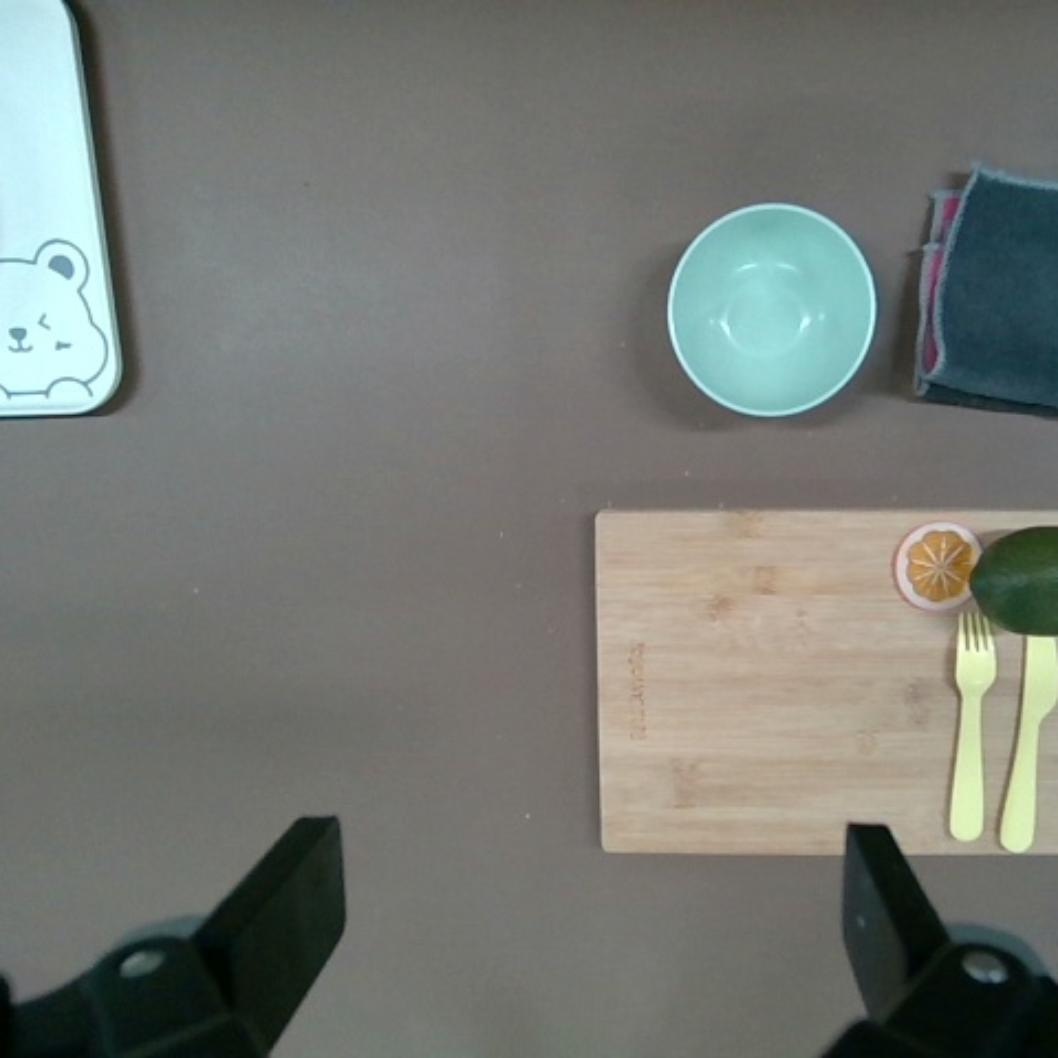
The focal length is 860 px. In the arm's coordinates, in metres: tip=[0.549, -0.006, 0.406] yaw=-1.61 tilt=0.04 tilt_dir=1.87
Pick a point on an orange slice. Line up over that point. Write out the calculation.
Orange slice: pixel (933, 563)
Spot straight below the gripper: (661, 544)
Error right in the image ≈ 0.175 m
Error up in the image ≈ -0.011 m
Image right, in the arm's axes = (cos(yaw), sin(yaw)) = (cos(-1.61), sin(-1.61)) = (-0.039, -0.999)
Image up, in the arm's axes = (-sin(yaw), cos(yaw)) = (0.999, -0.039)
Move = error right × image right + error up × image up = 0.175 × (-0.039, -0.999) + (-0.011) × (0.999, -0.039) = (-0.018, -0.174) m
New position = tip + move = (0.549, -0.006) + (-0.018, -0.174) = (0.531, -0.180) m
Distance to move = √((-0.018)² + (-0.174)²) = 0.175 m
Already lined up (within 0.02 m)? 0.175 ≥ 0.02, so no
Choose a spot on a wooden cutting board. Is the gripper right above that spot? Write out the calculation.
Wooden cutting board: pixel (776, 695)
Spot straight below the gripper: (661, 544)
Error right in the image ≈ 0.076 m
Error up in the image ≈ -0.102 m
Image right, in the arm's axes = (cos(yaw), sin(yaw)) = (cos(-1.61), sin(-1.61)) = (-0.039, -0.999)
Image up, in the arm's axes = (-sin(yaw), cos(yaw)) = (0.999, -0.039)
Move = error right × image right + error up × image up = 0.076 × (-0.039, -0.999) + (-0.102) × (0.999, -0.039) = (-0.105, -0.072) m
New position = tip + move = (0.549, -0.006) + (-0.105, -0.072) = (0.444, -0.078) m
Distance to move = √((-0.105)² + (-0.072)²) = 0.127 m
Lined up (within 0.02 m)? 0.127 ≥ 0.02, so no
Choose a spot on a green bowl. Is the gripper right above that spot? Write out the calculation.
Green bowl: pixel (772, 307)
Spot straight below the gripper: (661, 544)
Error right in the image ≈ 0.070 m
Error up in the image ≈ 0.150 m
Image right, in the arm's axes = (cos(yaw), sin(yaw)) = (cos(-1.61), sin(-1.61)) = (-0.039, -0.999)
Image up, in the arm's axes = (-sin(yaw), cos(yaw)) = (0.999, -0.039)
Move = error right × image right + error up × image up = 0.070 × (-0.039, -0.999) + 0.150 × (0.999, -0.039) = (0.147, -0.076) m
New position = tip + move = (0.549, -0.006) + (0.147, -0.076) = (0.696, -0.082) m
Distance to move = √(0.147² + (-0.076)²) = 0.165 m
Lined up (within 0.02 m)? 0.165 ≥ 0.02, so no
